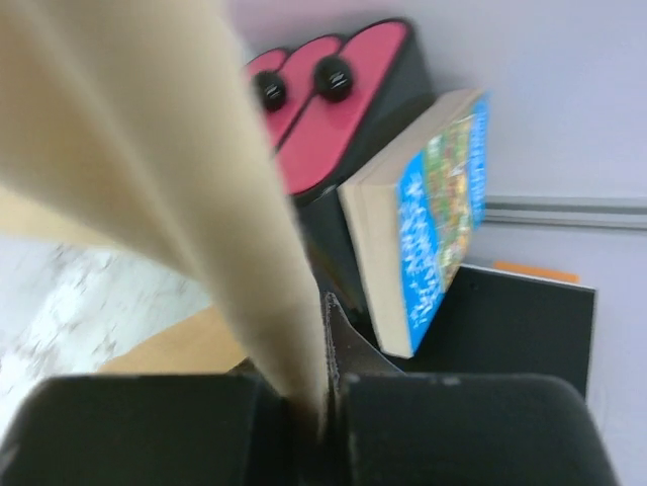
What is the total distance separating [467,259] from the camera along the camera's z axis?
47.2cm

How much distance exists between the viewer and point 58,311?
0.276 metres

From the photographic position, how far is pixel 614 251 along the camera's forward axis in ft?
1.379

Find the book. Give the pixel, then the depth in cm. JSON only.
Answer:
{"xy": [435, 213], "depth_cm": 27.8}

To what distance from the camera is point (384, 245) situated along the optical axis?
228 mm

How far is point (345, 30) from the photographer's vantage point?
342 millimetres

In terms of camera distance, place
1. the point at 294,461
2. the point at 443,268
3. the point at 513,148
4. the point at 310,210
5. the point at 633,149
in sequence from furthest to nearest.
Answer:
the point at 513,148 → the point at 633,149 → the point at 443,268 → the point at 310,210 → the point at 294,461

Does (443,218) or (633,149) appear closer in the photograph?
(443,218)

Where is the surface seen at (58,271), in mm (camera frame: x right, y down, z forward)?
(-185, 20, 275)

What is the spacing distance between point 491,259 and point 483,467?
480mm

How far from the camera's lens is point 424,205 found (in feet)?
0.844

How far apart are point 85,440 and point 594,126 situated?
422 mm

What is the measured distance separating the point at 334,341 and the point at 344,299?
0.246m

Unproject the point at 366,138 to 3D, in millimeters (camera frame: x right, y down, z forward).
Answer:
(28, -65, 243)

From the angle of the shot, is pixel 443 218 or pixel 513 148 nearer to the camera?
pixel 443 218

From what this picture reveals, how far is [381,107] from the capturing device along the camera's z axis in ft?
0.840

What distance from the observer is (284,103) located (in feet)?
0.982

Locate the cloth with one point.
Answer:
(152, 152)

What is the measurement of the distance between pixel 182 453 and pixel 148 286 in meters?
0.332
